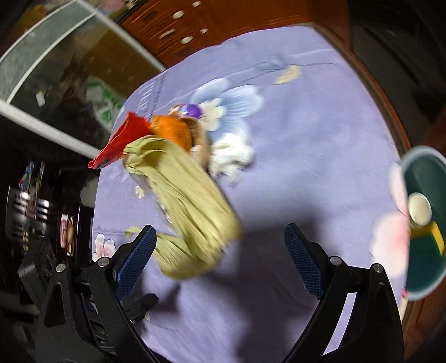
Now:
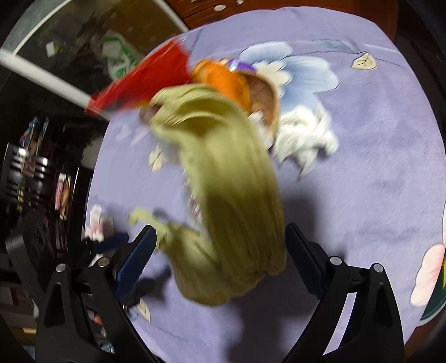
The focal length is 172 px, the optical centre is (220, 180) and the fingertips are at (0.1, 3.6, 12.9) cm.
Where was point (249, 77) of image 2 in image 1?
[187, 121]
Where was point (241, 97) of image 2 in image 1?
[182, 137]
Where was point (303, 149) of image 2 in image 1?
[226, 165]
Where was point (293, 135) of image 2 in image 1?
[218, 157]
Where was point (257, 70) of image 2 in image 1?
[202, 109]
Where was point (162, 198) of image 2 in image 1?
[148, 217]
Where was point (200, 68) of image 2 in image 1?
[155, 121]
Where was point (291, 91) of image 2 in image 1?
[226, 121]
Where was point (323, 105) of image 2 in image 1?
[249, 126]
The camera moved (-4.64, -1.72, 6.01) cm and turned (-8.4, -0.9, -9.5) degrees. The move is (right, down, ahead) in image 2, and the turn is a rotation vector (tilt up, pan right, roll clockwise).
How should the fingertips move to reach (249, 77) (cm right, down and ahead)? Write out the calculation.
In image 1: (187, 121)
Lens distortion: too large to triangulate
Depth by eye ~ 13.1 cm
Right of the camera ~ 2.6 cm
Down from the camera ~ -9.1 cm
Offset = (right, down, depth) - fingertips = (2.6, -9.1, 13.1) - (0.1, 3.6, 12.9) = (2.5, -12.7, 0.2) cm
Between the fingers? no
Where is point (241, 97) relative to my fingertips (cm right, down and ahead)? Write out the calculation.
In image 1: (182, 137)
Lens distortion: too large to triangulate
Depth by eye ~ 12.1 cm
Right of the camera ~ 1.6 cm
Down from the camera ~ -6.4 cm
Offset = (right, down, depth) - fingertips = (1.6, -6.4, 12.1) - (0.1, 3.6, 12.9) = (1.5, -10.0, -0.8) cm
Between the fingers? no
